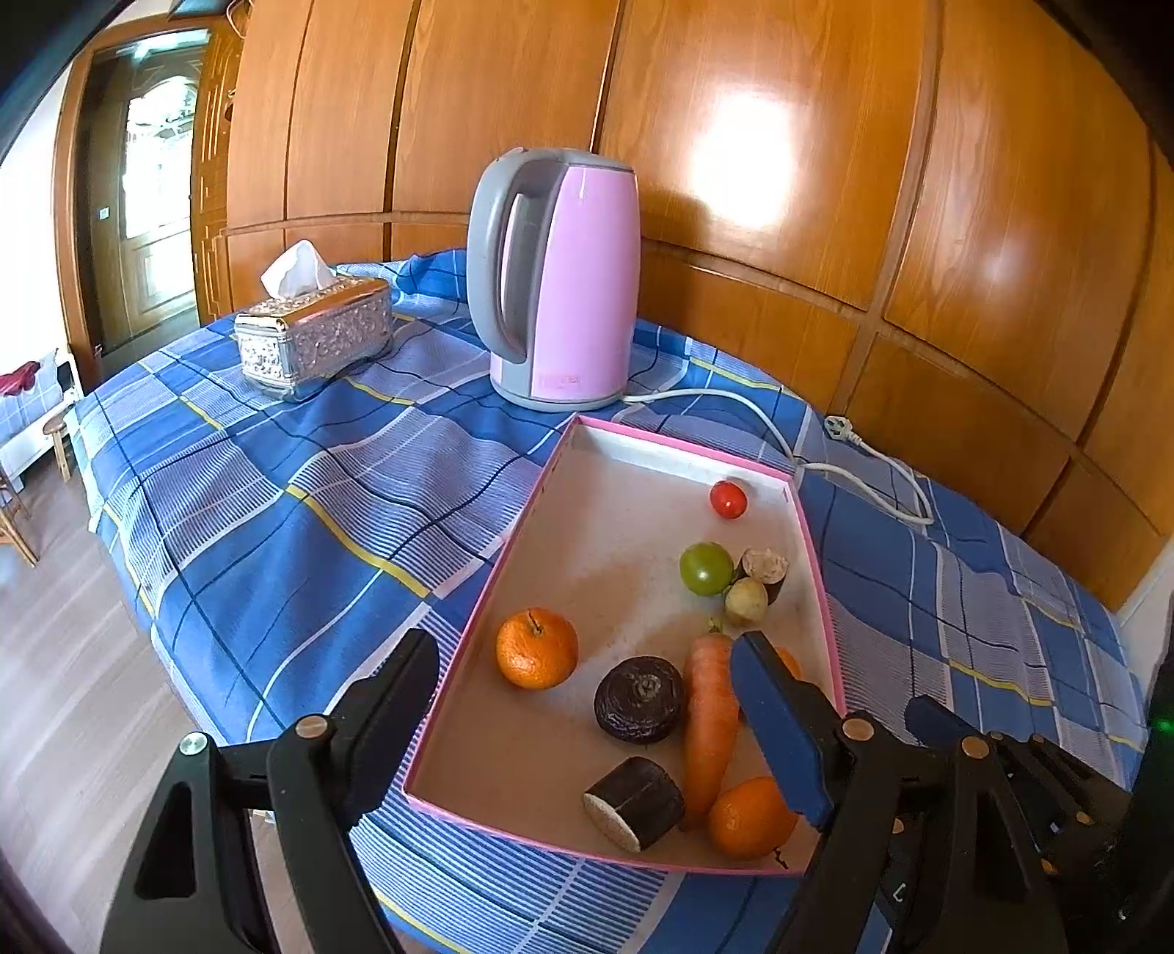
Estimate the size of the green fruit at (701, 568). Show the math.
Physical size: about 3.3 cm
Edge pixels: (679, 568), (734, 568)
Size in the image = 734 - 679 = 55 px
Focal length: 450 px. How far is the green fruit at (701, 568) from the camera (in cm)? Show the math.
Depth = focal length * physical size / size in the image = 450 * 3.3 / 55 = 27.0 cm
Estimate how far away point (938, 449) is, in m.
0.46
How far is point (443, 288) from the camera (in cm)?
62.9
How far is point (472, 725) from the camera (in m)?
0.18
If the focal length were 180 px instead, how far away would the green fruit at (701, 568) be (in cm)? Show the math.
Depth = focal length * physical size / size in the image = 180 * 3.3 / 55 = 10.8 cm
